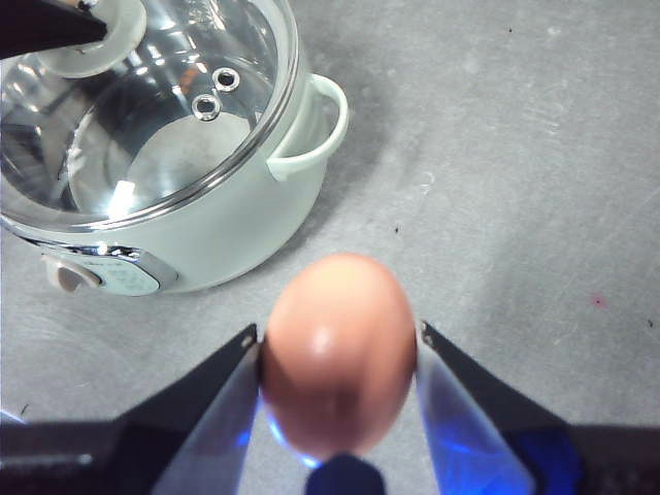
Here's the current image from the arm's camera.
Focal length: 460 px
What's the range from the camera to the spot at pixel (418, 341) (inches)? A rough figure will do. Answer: 5 inches.
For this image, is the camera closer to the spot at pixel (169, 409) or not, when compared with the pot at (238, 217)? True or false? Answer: True.
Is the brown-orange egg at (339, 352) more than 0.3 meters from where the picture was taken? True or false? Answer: False.
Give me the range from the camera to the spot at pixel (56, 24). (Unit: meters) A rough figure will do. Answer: 0.25 meters.
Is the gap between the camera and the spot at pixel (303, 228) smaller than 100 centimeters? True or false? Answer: True.
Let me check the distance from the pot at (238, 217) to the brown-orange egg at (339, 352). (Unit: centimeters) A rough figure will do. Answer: 21 centimeters.
